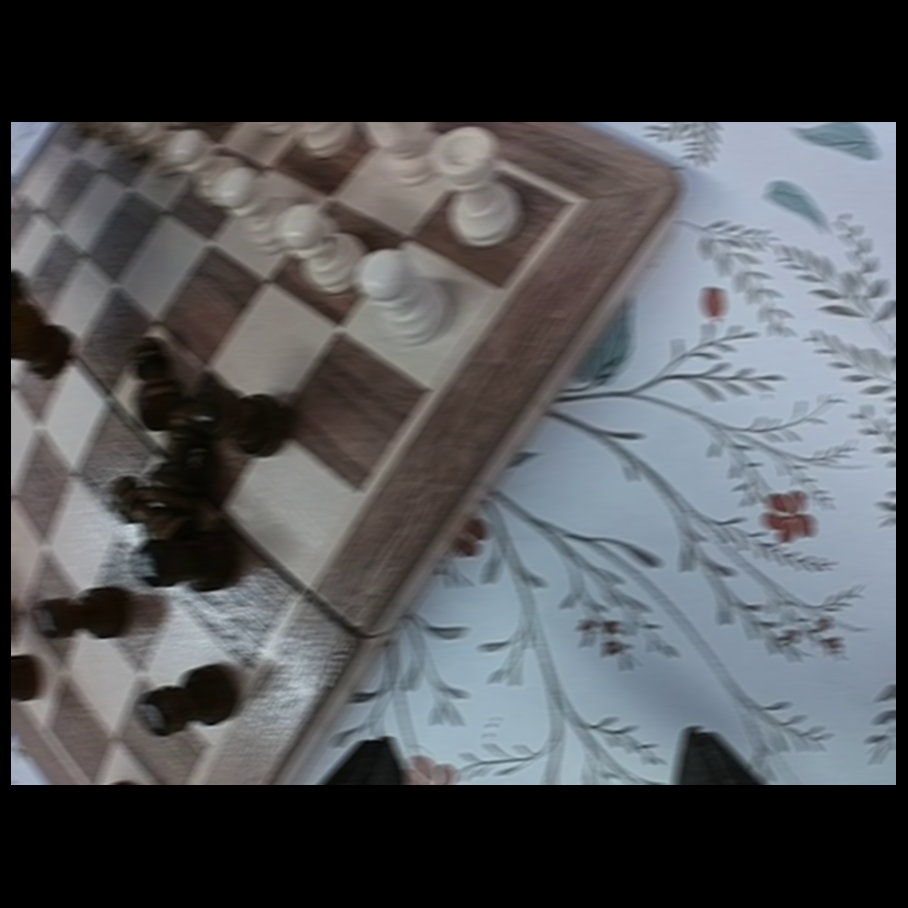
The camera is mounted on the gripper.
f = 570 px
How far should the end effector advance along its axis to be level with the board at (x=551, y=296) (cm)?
Approximately 7.4 centimetres.
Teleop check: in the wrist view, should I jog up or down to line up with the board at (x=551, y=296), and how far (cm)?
Up 7.0 centimetres.
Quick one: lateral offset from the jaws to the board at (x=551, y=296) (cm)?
Right 0.4 centimetres.
